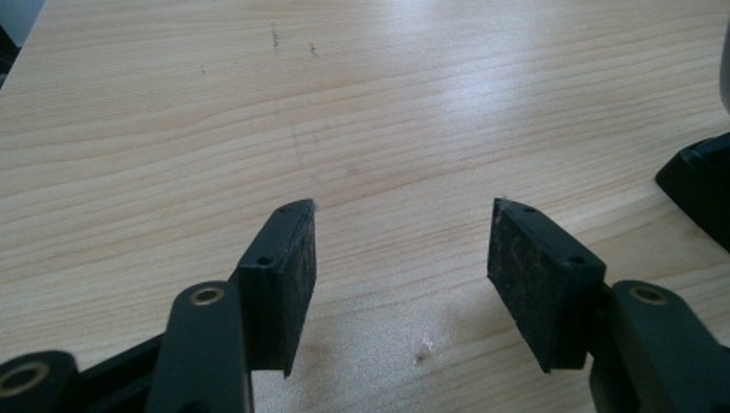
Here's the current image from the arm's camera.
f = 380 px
What depth would a depth sensor at the camera report for the point at (42,50)?
22.5 centimeters
What depth would a depth sensor at the camera report for the point at (247,312)?
7.1 centimeters
What depth would a depth sensor at the camera report for the point at (429,322)?
12.2 centimeters
What depth would a depth sensor at the camera report for the point at (470,233)?
14.3 centimeters
What depth would a depth sensor at the camera report for the point at (274,322)?
7.2 centimeters
What depth would a depth sensor at the camera report for the point at (384,265)?
13.5 centimeters
What is the distance between the camera and the point at (372,372)?
11.3 centimeters
Tell me the distance between the point at (247,312) and the point at (470,233).
9.6 centimeters
